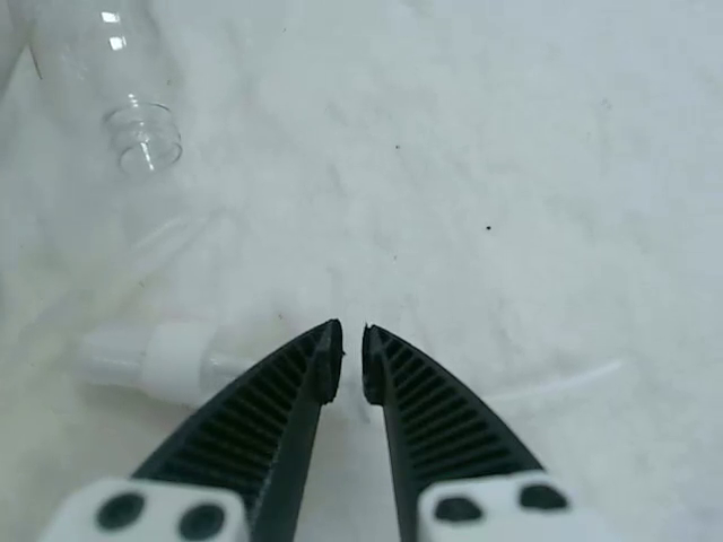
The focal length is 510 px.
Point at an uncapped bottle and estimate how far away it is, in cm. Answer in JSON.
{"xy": [128, 107], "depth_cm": 17.5}
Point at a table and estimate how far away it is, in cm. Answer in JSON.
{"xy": [508, 168], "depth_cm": 16.2}
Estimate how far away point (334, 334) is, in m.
0.13
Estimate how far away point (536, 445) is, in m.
0.15
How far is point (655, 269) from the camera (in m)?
0.15
